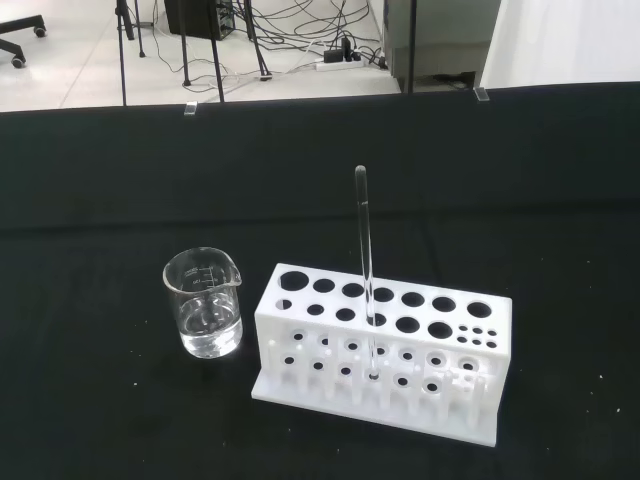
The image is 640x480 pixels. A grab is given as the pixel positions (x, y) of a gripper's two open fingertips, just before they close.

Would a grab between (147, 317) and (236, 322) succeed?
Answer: No

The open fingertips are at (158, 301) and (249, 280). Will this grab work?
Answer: Yes

